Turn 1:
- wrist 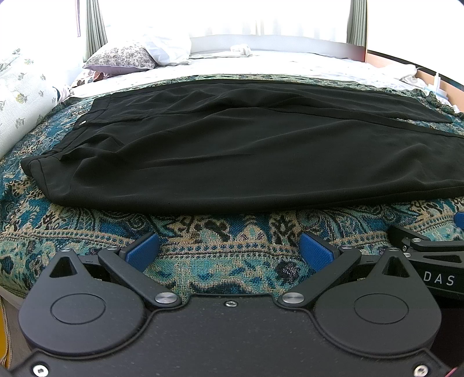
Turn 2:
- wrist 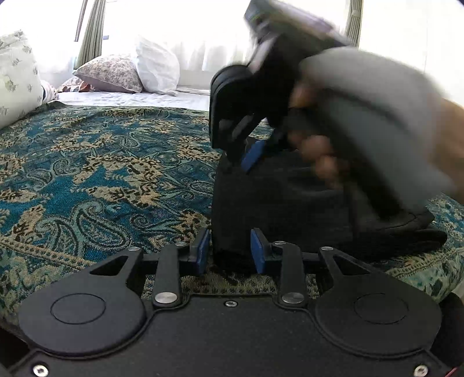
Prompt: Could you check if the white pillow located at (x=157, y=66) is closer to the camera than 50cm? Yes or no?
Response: no

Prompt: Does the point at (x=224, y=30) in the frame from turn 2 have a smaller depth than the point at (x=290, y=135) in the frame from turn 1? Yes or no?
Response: no

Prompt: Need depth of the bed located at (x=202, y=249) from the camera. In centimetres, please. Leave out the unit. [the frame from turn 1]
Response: 14.3

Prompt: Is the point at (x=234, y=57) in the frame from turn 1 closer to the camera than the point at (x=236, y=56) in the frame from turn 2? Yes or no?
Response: yes

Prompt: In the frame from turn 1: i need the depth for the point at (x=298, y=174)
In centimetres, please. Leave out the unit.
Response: 19.9

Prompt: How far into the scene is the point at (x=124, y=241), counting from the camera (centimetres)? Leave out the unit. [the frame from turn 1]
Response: 14.7

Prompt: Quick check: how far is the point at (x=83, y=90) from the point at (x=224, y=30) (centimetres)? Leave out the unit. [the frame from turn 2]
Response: 115.8

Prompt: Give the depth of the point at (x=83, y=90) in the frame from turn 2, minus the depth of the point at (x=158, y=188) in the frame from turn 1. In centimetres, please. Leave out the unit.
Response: 78.2

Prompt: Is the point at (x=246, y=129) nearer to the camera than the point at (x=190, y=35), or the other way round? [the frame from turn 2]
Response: point at (x=246, y=129)

